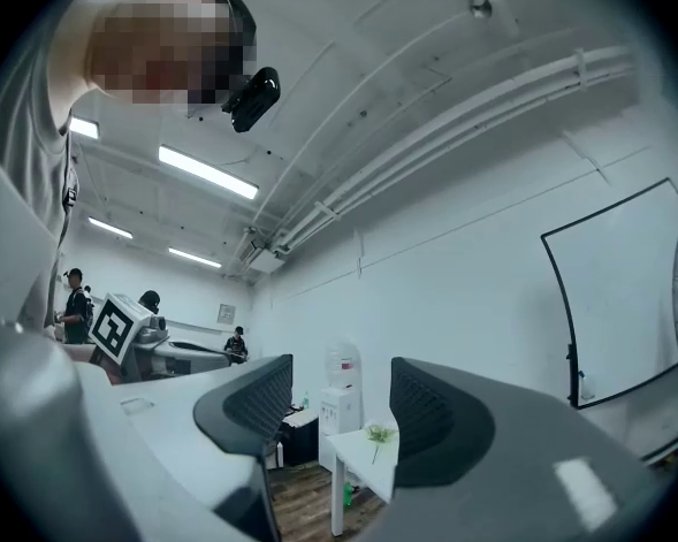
**Question:** Can you measure the spot at pixel [330, 213] to the spot at pixel [248, 251]? Report lengths in meters. Just the number.
**Answer:** 1.95

**Question:** Can you measure the spot at pixel [204, 230] to the spot at pixel [198, 224]? Report lengths in meters. Just the number.
**Answer:** 0.19

**Question:** Can you measure the spot at pixel [314, 256] to the spot at pixel [197, 200]? Report lengths in meters. Just the number.
**Answer:** 2.28

**Question:** depth check: the spot at pixel [197, 200] vs the spot at pixel [198, 224], which is farther
**Answer:** spot at pixel [198, 224]

**Question:** In this picture, how far from the camera is the spot at pixel [314, 256]? Report lengths in meters. Just the number.
**Answer:** 2.77

**Question:** closest to cam between the spot at pixel [206, 152] and the spot at pixel [204, 230]?
**Answer:** spot at pixel [206, 152]

**Question:** How far is the spot at pixel [248, 251] from where the picture was taken? Report lengths in meters. Just the number.
**Answer:** 2.99

